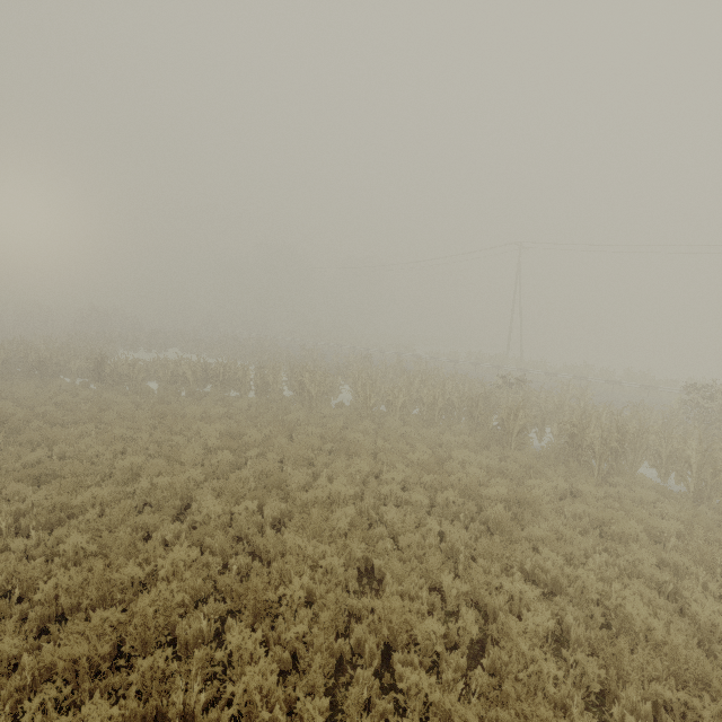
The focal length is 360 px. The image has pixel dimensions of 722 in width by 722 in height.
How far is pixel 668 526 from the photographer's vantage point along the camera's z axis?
7.81m

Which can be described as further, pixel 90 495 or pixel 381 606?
pixel 90 495

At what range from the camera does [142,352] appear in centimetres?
3497

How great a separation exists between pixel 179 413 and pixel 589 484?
1354 cm

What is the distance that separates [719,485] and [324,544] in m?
10.8

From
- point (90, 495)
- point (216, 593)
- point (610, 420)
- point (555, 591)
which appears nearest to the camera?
point (216, 593)

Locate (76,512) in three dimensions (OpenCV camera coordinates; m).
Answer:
(-5.80, 3.09, 7.35)

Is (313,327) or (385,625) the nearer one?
(385,625)

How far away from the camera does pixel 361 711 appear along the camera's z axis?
3.93 meters

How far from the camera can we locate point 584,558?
665cm

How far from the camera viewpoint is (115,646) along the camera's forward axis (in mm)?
4629

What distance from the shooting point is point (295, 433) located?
502 inches

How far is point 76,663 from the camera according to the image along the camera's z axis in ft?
13.4

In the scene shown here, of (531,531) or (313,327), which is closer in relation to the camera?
(531,531)

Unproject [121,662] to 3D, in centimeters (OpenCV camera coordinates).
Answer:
(-282, 355, 425)

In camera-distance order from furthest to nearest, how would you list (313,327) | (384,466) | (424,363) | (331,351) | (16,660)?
(313,327), (331,351), (424,363), (384,466), (16,660)

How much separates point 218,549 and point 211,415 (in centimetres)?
851

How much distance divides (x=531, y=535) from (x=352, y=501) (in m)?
3.85

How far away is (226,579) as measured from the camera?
5.55m

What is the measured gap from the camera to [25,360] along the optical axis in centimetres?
1952

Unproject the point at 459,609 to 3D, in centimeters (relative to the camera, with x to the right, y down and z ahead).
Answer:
(156, 394, 571)
